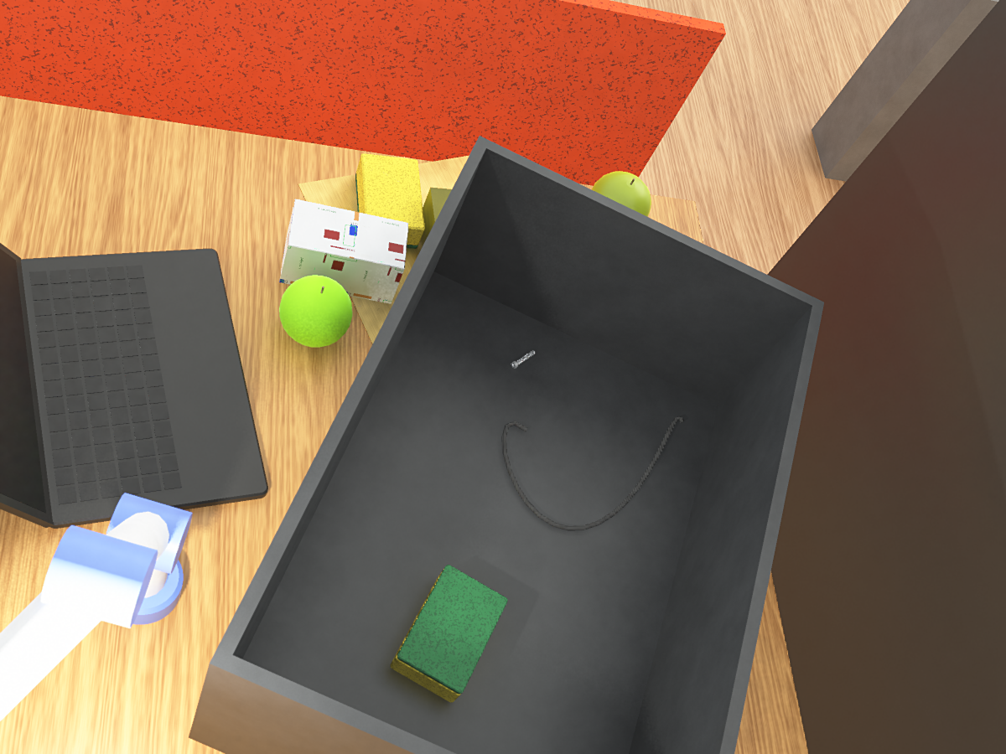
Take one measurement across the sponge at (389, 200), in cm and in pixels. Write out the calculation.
Real size ~ 7.6 cm
Opposite edges: (357, 203), (421, 198)
Size in pixels = sqrt((421 - 357)**2 + (203 - 198)**2) = 64 px
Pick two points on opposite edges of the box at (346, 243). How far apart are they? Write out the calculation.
Real size ~ 8.1 cm
Opposite edges: (339, 283), (353, 211)
Size in pixels = sqrt((353 - 339)**2 + (283 - 211)**2) = 73 px
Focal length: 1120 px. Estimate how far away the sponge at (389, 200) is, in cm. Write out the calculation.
Distance from the camera = focal length * real size / size in pixels = 1120 * 7.6 / 64 = 133.0 cm
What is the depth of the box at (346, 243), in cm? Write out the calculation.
Distance from the camera = focal length * real size / size in pixels = 1120 * 8.1 / 73 = 124.3 cm
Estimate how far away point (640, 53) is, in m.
1.517
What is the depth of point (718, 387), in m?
1.314
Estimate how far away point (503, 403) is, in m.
1.250
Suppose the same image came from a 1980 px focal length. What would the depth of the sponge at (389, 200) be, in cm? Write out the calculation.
Distance from the camera = focal length * real size / size in pixels = 1980 * 7.6 / 64 = 235.1 cm
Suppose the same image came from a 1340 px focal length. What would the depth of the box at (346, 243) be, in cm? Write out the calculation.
Distance from the camera = focal length * real size / size in pixels = 1340 * 8.1 / 73 = 148.7 cm
